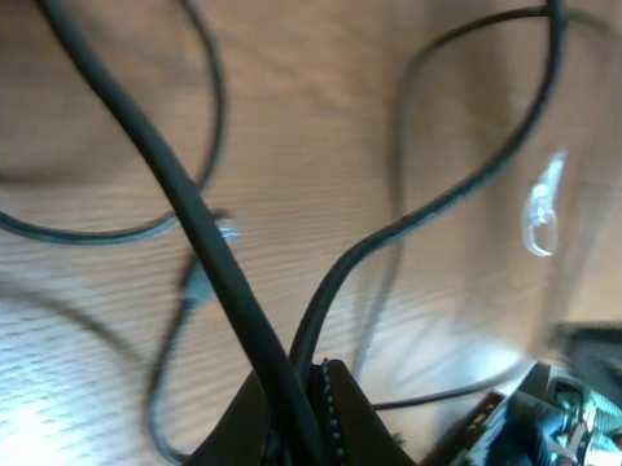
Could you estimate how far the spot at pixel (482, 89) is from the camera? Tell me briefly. 41.5 centimetres from the camera.
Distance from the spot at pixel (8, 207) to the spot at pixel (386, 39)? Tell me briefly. 24.0 centimetres
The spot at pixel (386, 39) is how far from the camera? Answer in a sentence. I'd say 27.9 centimetres.
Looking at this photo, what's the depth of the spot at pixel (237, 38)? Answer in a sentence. The spot at pixel (237, 38) sits about 19.2 centimetres away.
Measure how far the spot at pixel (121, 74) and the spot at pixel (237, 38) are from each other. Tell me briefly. approx 6.0 centimetres
